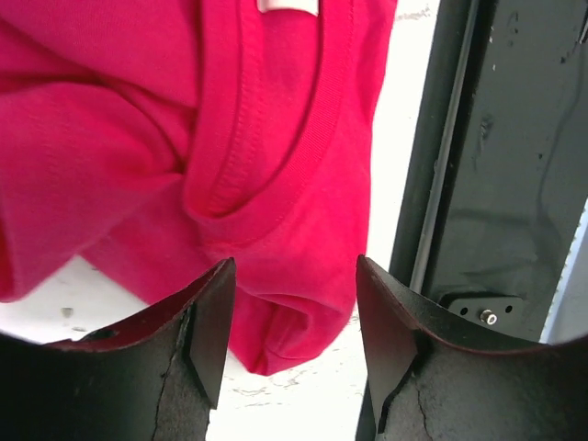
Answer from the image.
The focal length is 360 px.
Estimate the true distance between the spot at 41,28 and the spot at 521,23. about 23.8 cm
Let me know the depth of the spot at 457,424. about 6.1 cm
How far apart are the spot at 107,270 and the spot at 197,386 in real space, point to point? about 10.6 cm
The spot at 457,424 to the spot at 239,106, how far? about 12.5 cm
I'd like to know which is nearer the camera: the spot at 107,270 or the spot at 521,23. the spot at 107,270
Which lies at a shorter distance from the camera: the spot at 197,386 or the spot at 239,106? the spot at 197,386
